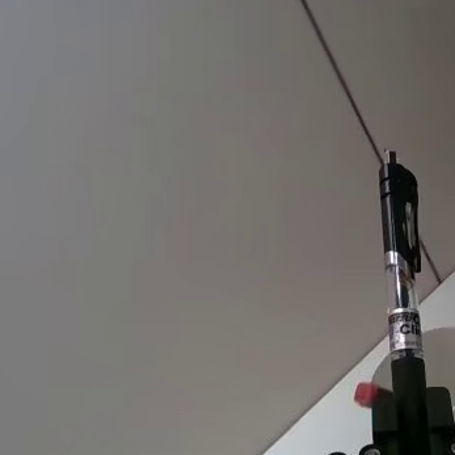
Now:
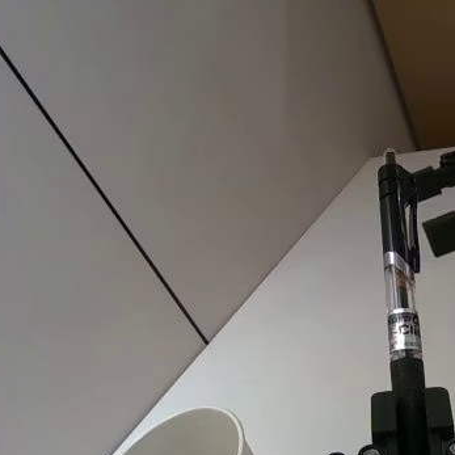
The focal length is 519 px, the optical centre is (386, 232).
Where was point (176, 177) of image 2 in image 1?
[429, 133]
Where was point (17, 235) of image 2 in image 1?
[312, 172]
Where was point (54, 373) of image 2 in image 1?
[326, 285]
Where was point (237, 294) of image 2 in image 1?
out of view
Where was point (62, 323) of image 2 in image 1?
[334, 246]
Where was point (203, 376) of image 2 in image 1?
[435, 311]
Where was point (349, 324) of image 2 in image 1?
out of view
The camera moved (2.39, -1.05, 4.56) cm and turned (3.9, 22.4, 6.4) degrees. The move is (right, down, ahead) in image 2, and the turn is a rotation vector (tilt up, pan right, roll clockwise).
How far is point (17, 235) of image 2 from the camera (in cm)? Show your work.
Match in image 1: (312, 172)
Lens distortion: too large to triangulate
Estimated depth ≈ 41.7 cm
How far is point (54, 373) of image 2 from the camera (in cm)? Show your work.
Match in image 1: (326, 285)
Lens distortion: too large to triangulate
Estimated depth ≈ 43.9 cm
